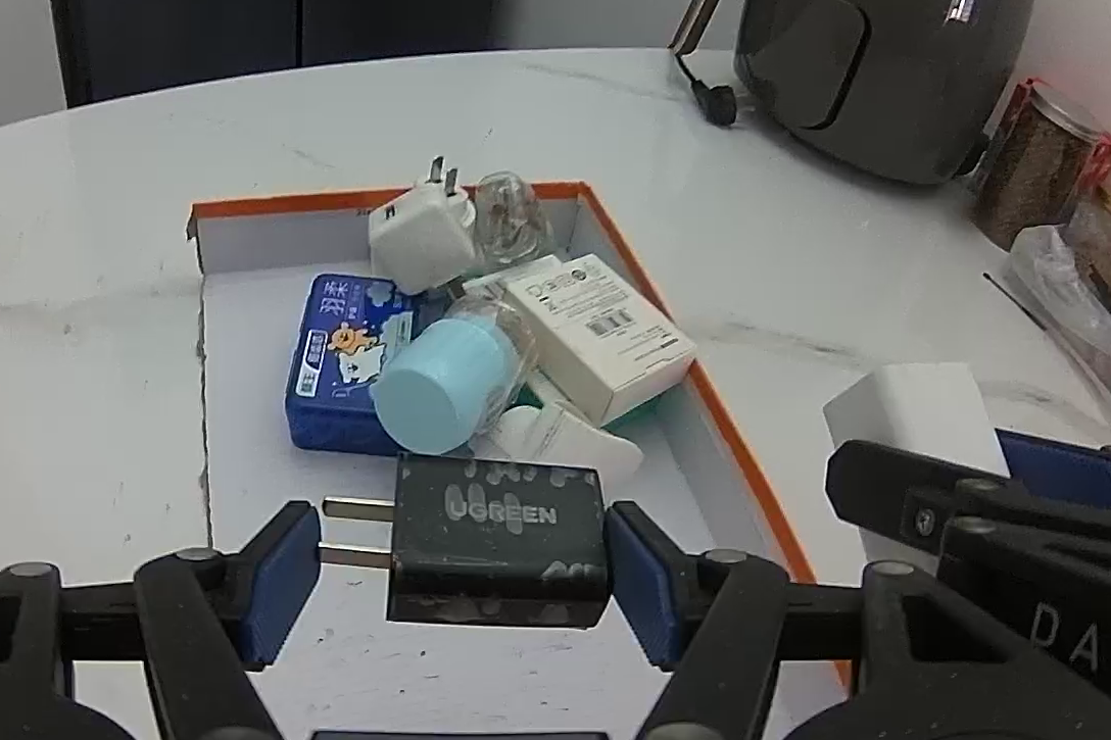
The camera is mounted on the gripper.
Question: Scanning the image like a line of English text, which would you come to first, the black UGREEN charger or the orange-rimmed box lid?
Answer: The black UGREEN charger.

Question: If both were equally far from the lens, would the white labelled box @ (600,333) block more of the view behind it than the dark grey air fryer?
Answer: No.

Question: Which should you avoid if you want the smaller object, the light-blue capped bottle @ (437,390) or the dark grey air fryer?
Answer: The dark grey air fryer.

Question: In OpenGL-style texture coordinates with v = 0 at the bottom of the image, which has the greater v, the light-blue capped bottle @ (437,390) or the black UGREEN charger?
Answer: The light-blue capped bottle.

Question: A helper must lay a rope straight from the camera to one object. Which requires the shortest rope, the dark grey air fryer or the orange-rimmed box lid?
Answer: The orange-rimmed box lid.

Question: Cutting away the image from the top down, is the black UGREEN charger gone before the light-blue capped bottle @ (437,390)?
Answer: No.

